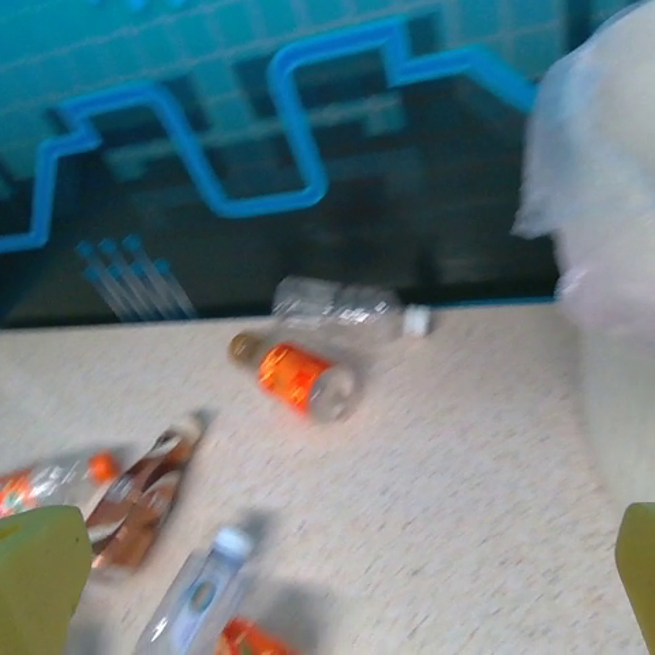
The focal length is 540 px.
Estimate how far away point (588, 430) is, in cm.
42.2
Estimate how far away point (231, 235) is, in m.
0.60
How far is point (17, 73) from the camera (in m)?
0.49
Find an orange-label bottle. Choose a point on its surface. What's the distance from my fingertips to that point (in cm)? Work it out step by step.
Where the fingertips would meet: at (351, 531), depth ≈ 9.3 cm
Orange-label bottle: at (291, 369), depth ≈ 51.5 cm
Forward = object depth - fingertip depth = 51.5 - 9.3 = 42.2 cm
Right of the fingertips ≈ -5.1 cm
Down from the fingertips ≈ 0.0 cm
Distance = sqrt(forward^2 + right^2 + down^2) = sqrt(42.2^2 + (-5.1)^2 + 0.0^2) = 42.5 cm
